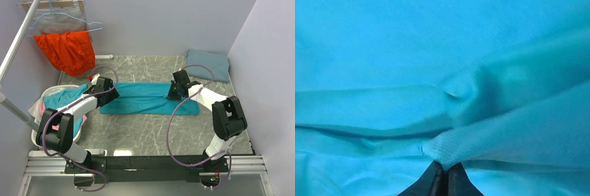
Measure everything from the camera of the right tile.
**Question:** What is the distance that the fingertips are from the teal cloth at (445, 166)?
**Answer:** 2.3 cm

